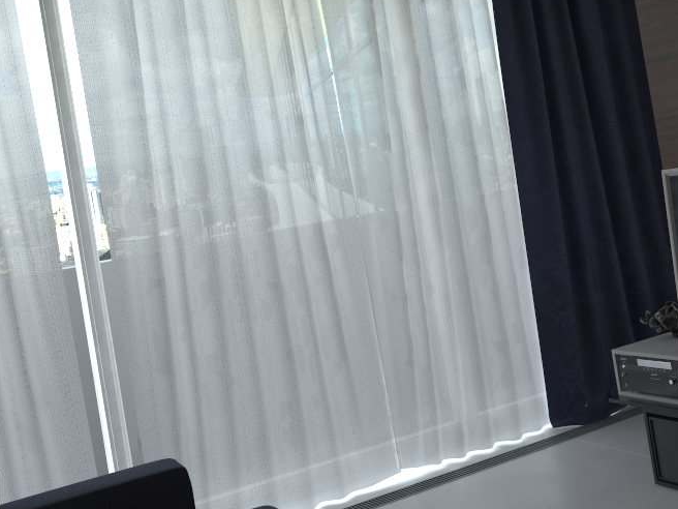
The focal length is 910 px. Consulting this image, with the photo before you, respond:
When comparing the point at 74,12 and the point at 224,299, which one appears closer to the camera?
the point at 74,12

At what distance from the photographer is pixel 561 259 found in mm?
4569

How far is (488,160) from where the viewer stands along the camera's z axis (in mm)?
4448

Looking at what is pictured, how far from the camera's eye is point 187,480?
312 cm

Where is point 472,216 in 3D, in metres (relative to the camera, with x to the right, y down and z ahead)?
(0.65, -0.18, 4.39)

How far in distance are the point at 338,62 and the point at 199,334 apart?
4.43 feet

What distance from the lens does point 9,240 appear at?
11.5 feet

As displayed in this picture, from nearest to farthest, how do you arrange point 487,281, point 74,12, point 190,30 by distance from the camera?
point 74,12
point 190,30
point 487,281

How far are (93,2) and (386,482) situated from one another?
2422mm

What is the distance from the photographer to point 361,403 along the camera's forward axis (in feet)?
13.4

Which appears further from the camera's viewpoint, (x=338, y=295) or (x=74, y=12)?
(x=338, y=295)

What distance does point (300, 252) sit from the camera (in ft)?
13.0

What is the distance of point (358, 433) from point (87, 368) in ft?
3.92

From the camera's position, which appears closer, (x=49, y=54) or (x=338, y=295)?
(x=49, y=54)

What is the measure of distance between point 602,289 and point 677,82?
1740 mm

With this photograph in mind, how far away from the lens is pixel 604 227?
4691 mm

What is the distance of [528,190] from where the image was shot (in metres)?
4.53

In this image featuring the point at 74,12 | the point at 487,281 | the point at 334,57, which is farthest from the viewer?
the point at 487,281

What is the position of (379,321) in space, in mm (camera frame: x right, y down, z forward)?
(184, 298, 4149)

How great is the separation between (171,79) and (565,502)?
90.8 inches

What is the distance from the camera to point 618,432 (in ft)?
14.2

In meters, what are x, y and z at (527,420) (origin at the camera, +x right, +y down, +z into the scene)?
(0.92, 0.81, 4.53)

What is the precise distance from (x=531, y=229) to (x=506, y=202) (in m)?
0.18
